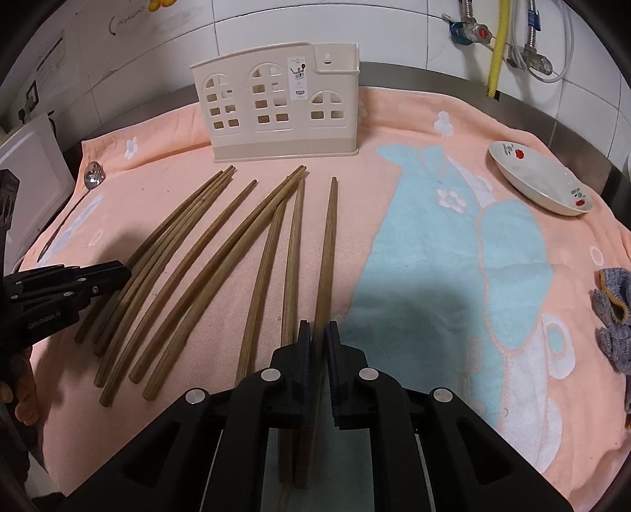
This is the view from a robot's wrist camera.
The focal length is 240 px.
- pixel (176, 336) camera range: 12.7 cm
- estimated 3D distance, pixel (196, 247) to pixel (455, 135): 39.3 cm
- farther object (pixel (455, 135) | pixel (396, 367)): Pixel (455, 135)
